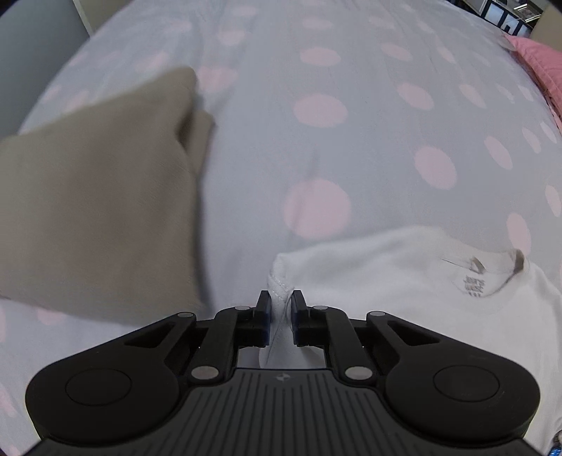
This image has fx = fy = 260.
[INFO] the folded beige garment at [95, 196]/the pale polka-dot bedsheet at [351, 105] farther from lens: The pale polka-dot bedsheet.
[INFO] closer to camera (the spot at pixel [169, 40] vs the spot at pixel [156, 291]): The spot at pixel [156, 291].
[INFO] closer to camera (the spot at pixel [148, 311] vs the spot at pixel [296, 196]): The spot at pixel [148, 311].
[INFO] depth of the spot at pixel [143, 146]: 21.2 cm.
